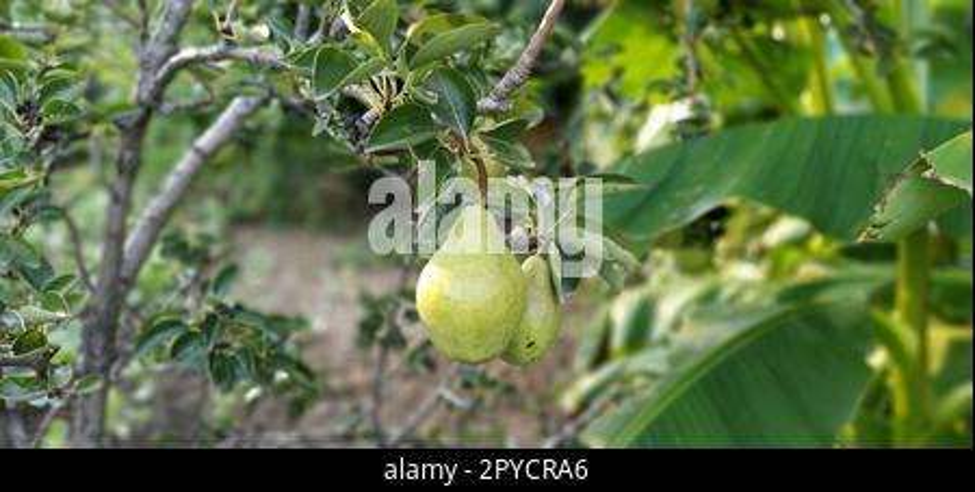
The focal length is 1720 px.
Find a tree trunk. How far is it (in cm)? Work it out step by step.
Location: (107, 291)
Endpoints: (85, 447), (137, 113)
Size in pixels = √((137 - 85)² + (447 - 113)²) = 338 px
True size ≈ 30.6 cm
Depth = focal length · true size / size in pixels = 1720 · 30.6 / 338 = 155.7 cm
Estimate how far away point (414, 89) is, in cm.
115.7
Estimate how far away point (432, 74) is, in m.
1.163
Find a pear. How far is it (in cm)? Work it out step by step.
Location: (471, 291)
Endpoints: (469, 363), (477, 206)
Size in pixels = √((477 - 469)² + (363 - 206)²) = 157 px
True size ≈ 10.3 cm
Depth = focal length · true size / size in pixels = 1720 · 10.3 / 157 = 112.8 cm
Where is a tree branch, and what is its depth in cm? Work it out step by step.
Location: (183, 183)
Endpoints: (122, 280), (243, 98)
Size in pixels = √((243 - 122)² + (280 - 98)²) = 219 px
True size ≈ 20.2 cm
Depth = focal length · true size / size in pixels = 1720 · 20.2 / 219 = 158.6 cm
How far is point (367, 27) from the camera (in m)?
1.141
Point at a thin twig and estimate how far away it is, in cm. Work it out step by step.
Location: (211, 57)
Endpoints: (157, 72), (276, 55)
Size in pixels = √((276 - 157)² + (72 - 55)²) = 120 px
True size ≈ 9.6 cm
Depth = focal length · true size / size in pixels = 1720 · 9.6 / 120 = 137.6 cm
